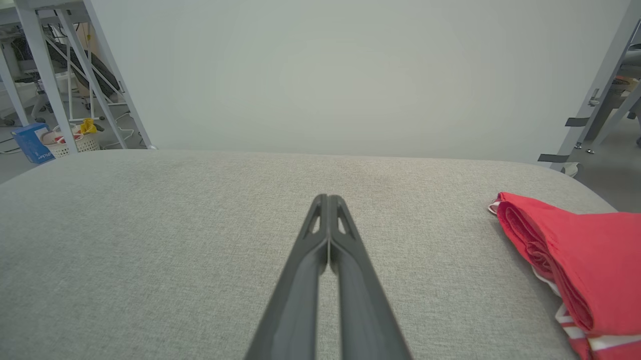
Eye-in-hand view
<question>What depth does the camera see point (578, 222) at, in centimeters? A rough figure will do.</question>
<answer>around 25cm</answer>
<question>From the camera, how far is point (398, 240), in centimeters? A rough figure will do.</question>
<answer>around 27cm</answer>
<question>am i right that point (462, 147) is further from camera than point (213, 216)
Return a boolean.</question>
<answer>true</answer>
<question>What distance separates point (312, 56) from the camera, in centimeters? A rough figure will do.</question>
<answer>around 57cm</answer>
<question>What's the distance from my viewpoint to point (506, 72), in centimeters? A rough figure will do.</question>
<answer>around 50cm</answer>
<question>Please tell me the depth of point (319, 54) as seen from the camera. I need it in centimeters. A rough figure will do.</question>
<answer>around 56cm</answer>
